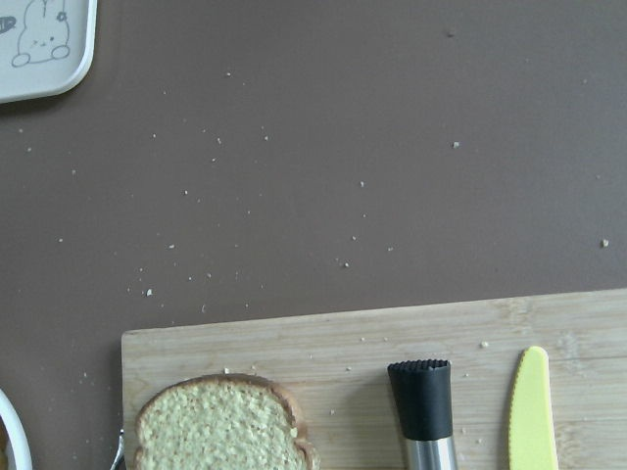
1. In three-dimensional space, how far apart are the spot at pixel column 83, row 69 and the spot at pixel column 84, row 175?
8.5cm.
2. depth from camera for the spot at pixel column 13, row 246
36.0cm.
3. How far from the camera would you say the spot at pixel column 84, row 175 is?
35.2cm.
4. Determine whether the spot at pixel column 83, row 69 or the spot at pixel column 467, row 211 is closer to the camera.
The spot at pixel column 467, row 211.
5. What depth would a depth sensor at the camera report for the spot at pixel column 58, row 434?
32.4cm.
